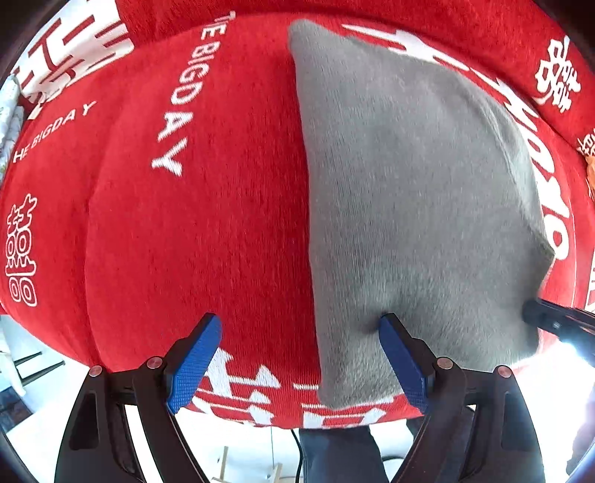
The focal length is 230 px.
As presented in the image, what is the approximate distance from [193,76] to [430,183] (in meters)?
0.23

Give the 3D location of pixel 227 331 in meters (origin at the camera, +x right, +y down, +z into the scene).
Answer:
(-0.052, 0.056, 0.153)

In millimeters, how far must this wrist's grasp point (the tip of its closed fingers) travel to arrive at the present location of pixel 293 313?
21

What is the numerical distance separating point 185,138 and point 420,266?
19.2 centimetres

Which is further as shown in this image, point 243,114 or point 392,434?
point 392,434

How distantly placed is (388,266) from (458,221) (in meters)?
0.05

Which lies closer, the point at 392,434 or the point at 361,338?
the point at 361,338

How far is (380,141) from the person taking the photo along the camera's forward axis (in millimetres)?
103

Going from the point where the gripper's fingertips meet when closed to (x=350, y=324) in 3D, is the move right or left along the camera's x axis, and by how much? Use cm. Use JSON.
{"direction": "right", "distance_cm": 2.6}

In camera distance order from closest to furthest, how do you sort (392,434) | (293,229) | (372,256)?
(372,256)
(293,229)
(392,434)

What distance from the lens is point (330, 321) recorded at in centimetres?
11.3

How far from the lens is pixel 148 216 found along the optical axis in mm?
156

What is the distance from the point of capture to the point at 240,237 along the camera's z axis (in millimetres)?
151

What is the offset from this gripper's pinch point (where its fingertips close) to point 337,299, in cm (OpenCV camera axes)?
(1.9, -1.2, -2.1)

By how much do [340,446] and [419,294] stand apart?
294 millimetres

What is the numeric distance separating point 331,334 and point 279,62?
0.764ft

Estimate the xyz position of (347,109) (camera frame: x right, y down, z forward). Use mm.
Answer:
(26, -77, 104)

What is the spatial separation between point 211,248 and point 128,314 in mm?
110

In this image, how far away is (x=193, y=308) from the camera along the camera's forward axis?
0.15 m

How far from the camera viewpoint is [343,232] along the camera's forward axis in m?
0.10

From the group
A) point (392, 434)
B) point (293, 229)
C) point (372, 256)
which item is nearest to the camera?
point (372, 256)

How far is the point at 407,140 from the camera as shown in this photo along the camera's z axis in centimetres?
10.4

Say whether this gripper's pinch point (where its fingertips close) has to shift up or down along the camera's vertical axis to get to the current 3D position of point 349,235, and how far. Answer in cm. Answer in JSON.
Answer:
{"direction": "up", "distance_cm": 4.3}

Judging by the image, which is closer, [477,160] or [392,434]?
[477,160]

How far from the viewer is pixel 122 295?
0.16 metres

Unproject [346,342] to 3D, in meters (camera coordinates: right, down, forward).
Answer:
(0.025, 0.047, 0.112)

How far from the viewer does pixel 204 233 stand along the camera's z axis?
152 mm
